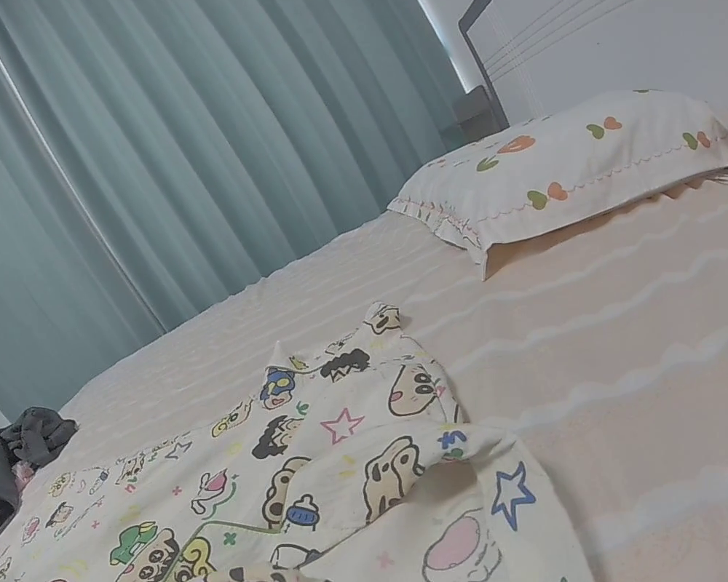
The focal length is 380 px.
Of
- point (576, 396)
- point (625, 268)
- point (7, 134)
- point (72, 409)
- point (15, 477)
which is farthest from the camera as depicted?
point (7, 134)

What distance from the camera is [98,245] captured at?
1563 mm

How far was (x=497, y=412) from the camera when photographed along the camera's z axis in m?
0.202

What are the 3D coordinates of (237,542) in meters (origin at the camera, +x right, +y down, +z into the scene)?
(-0.065, 0.132, 0.163)

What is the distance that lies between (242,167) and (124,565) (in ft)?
5.108

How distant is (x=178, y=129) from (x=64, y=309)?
1.107 metres

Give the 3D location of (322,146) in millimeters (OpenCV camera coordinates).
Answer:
(-151, -586, 1536)

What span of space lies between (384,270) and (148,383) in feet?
1.815

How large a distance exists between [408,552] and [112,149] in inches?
74.75

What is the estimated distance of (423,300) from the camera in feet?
1.332

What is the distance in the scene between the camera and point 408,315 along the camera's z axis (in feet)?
1.270

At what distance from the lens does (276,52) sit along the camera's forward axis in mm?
1418

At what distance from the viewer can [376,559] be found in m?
0.134

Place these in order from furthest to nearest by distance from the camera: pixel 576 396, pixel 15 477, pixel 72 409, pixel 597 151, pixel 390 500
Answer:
1. pixel 72 409
2. pixel 15 477
3. pixel 597 151
4. pixel 576 396
5. pixel 390 500

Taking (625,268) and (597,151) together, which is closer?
(625,268)

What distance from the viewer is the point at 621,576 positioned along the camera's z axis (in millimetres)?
93

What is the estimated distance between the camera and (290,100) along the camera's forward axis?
1.478 meters

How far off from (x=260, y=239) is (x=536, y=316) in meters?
1.468

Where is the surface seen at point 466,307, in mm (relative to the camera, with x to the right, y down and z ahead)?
(93, 13, 346)

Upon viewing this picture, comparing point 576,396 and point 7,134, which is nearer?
point 576,396

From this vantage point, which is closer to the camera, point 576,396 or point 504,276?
point 576,396

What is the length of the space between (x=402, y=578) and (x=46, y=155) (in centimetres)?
213.6

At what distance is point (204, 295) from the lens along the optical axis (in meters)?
1.663
